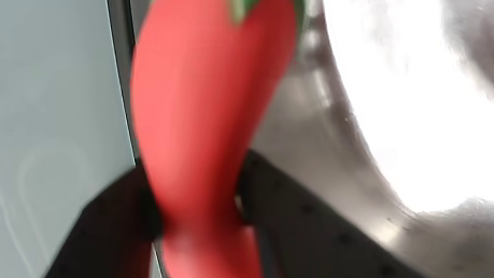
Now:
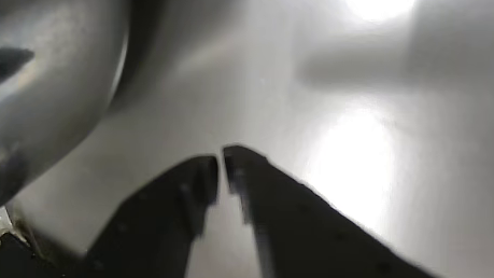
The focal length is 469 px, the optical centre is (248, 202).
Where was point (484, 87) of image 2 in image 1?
out of view
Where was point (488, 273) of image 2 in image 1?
out of view
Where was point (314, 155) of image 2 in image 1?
out of view
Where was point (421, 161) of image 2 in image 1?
out of view
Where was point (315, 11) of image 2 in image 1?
out of view
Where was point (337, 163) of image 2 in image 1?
out of view
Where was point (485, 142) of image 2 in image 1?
out of view
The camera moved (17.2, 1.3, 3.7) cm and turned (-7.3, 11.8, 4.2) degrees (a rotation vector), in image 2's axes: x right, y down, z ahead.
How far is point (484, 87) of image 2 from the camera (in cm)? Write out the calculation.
Same point in image 1: out of view, so can't triangulate
Estimated depth ≈ 10.2 cm
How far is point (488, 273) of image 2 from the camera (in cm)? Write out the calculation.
Same point in image 1: out of view, so can't triangulate
Estimated depth ≈ 13.3 cm
